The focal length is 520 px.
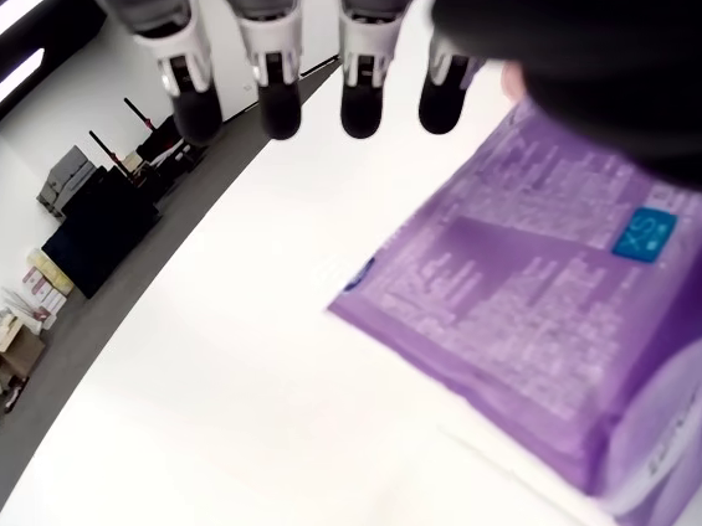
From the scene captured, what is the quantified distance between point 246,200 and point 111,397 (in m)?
0.258

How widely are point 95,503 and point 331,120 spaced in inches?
18.08

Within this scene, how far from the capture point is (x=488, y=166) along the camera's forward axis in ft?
0.420

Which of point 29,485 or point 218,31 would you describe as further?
point 218,31

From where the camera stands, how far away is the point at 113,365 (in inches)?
17.90

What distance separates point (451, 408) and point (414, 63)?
46.9 cm

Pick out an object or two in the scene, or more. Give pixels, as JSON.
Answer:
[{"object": "pack", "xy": [549, 313]}]

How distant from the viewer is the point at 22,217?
410.3 cm

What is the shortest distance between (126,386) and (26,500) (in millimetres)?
174

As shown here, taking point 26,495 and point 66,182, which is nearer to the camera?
point 26,495

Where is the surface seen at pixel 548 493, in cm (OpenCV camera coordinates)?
(5.7, 6.7, 12.9)

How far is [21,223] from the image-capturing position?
13.461 feet

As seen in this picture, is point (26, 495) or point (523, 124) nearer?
point (523, 124)

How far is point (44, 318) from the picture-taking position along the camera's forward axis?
4241mm

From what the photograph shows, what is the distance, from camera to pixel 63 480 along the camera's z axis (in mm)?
345

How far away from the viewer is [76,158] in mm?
3964

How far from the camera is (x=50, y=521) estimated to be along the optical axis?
0.308 m

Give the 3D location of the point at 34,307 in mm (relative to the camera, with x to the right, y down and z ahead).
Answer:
(-3034, 406, 4189)
